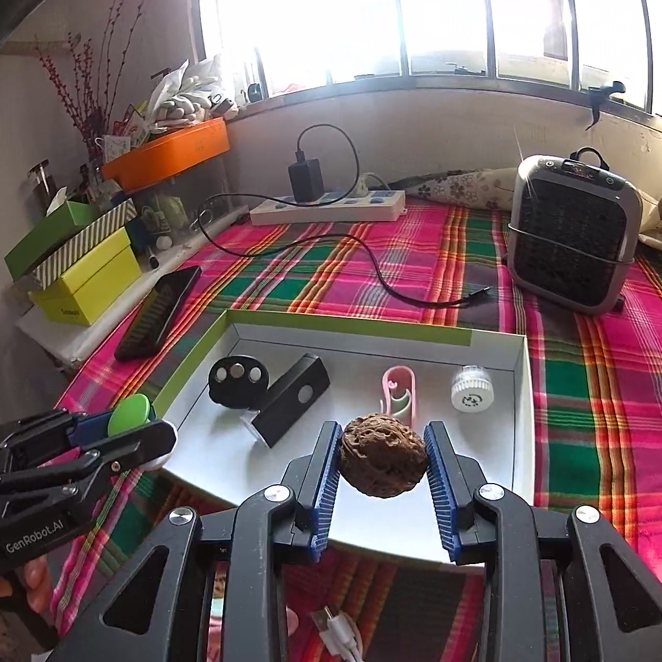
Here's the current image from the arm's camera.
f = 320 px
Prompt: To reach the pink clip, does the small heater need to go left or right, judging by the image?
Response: Left

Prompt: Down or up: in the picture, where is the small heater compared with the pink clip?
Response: Up

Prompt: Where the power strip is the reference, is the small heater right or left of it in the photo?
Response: Right

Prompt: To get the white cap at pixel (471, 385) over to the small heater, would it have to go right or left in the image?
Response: Right

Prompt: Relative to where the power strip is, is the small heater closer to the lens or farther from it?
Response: Closer

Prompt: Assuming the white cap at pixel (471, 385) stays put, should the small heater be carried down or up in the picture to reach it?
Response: Down

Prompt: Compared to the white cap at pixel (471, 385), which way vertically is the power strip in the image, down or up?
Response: Up

